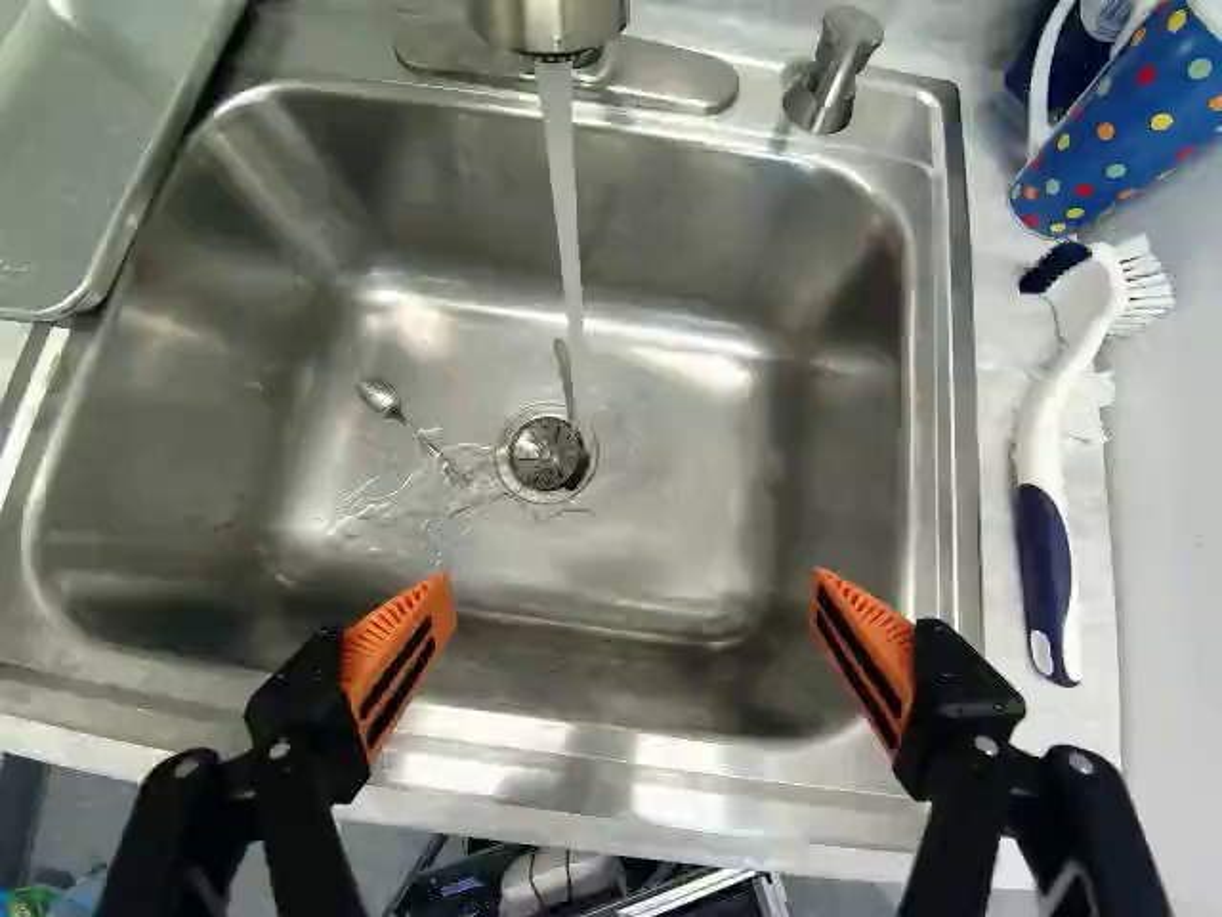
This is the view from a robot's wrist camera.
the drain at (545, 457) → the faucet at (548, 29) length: 39.9 centimetres.
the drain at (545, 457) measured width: 10.8 centimetres.
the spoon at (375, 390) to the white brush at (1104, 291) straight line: 61.5 centimetres.
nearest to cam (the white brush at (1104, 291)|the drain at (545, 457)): The white brush.
